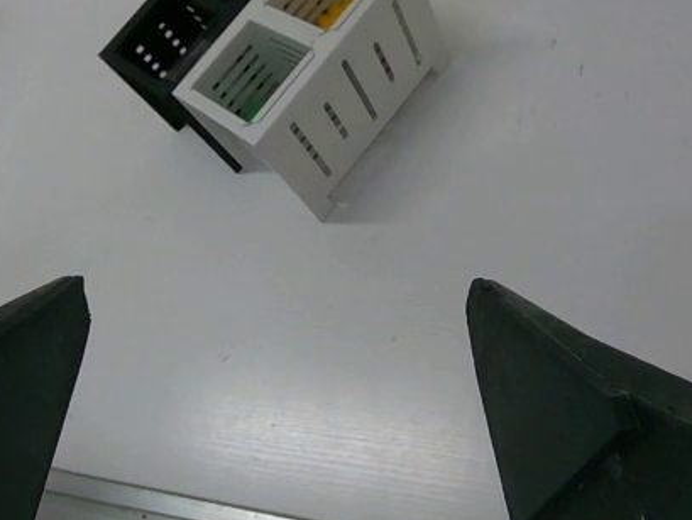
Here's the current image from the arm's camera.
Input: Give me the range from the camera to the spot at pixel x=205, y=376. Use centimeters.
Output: That's 55.9 cm.
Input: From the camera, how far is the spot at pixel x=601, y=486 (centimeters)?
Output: 8.9 cm from the camera.
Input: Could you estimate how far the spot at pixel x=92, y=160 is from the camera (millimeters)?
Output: Looks like 705 mm.
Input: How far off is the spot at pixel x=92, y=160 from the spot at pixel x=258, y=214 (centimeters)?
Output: Around 23.3 cm.
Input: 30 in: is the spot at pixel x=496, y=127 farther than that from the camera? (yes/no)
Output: no
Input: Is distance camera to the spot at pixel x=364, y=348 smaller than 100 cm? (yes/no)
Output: yes
